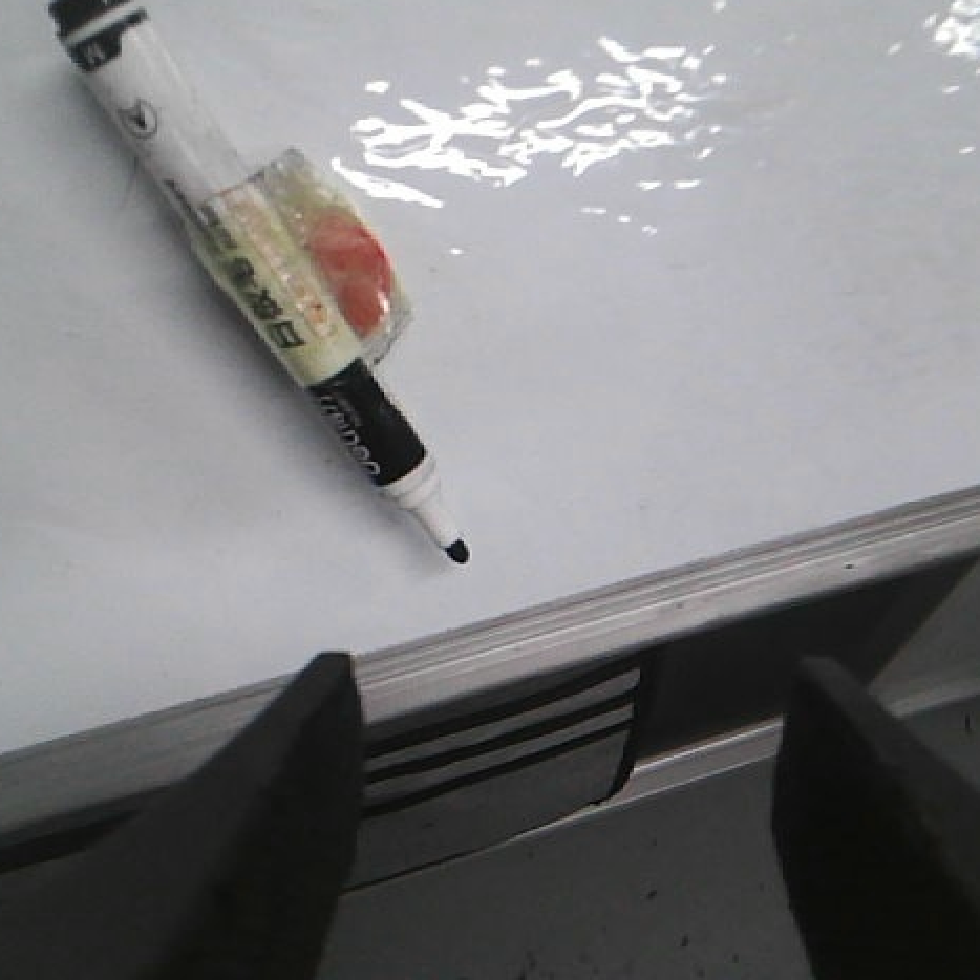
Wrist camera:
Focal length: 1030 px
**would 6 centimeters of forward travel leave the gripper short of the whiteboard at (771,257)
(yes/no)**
Yes.

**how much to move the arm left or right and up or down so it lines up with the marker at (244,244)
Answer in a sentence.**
I'd say 5.9 centimeters to the left and 3.8 centimeters up.

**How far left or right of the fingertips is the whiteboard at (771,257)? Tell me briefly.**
Should be 5.0 centimeters to the right.

